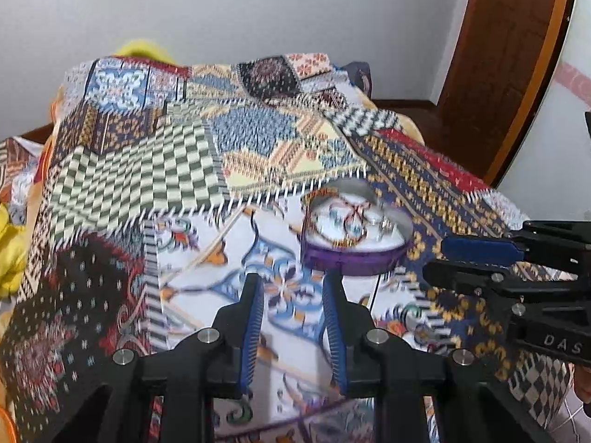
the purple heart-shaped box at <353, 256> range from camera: 22.0 centimetres
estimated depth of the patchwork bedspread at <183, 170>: 30.8 centimetres
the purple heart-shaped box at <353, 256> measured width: 9.1 centimetres
